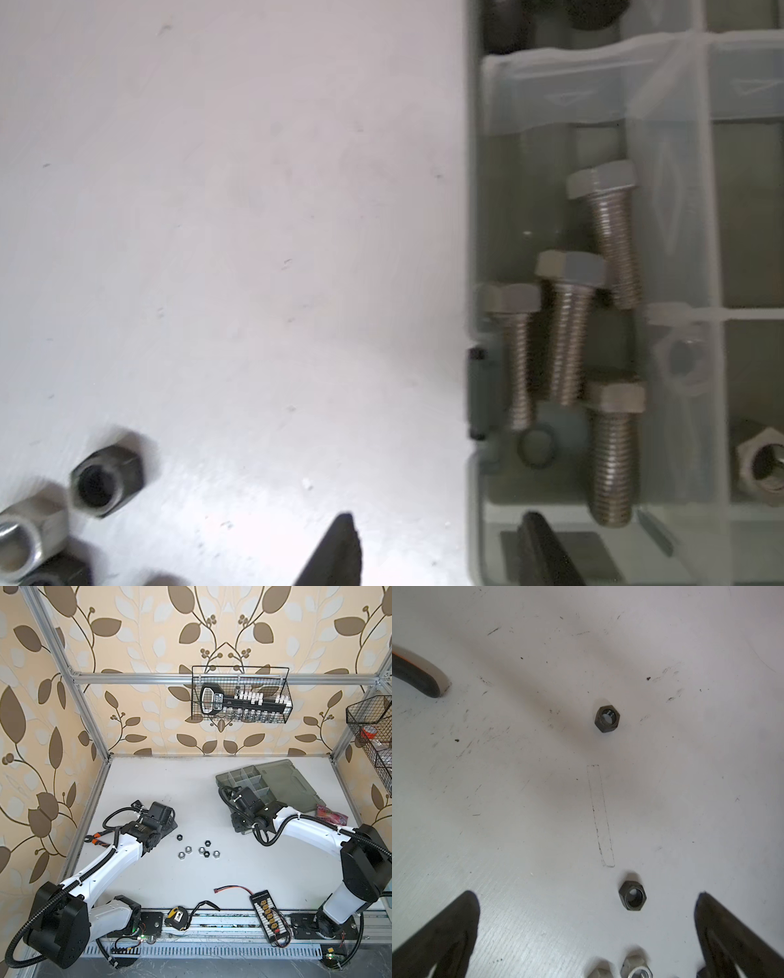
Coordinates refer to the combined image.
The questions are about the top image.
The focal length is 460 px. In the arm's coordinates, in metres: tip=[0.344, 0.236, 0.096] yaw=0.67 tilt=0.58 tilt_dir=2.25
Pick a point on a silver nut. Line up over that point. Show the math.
Silver nut: pixel (772, 464)
Where the gripper would land: (435, 442)
Error right in the image ≈ 0.125 m
Error up in the image ≈ -0.006 m
Image right, in the arm's axes = (cos(yaw), sin(yaw)) = (cos(0.67), sin(0.67)) = (0.784, 0.621)
Image up, in the arm's axes = (-sin(yaw), cos(yaw)) = (-0.621, 0.784)
Move = error right × image right + error up × image up = 0.125 × (0.784, 0.621) + (-0.006) × (-0.621, 0.784) = (0.102, 0.073) m
New position = tip + move = (0.344, 0.236) + (0.102, 0.073) = (0.446, 0.309) m
Length of the move = √(0.102² + 0.073²) = 0.125 m
Lined up already (within 0.02 m)? 0.125 ≥ 0.02, so no
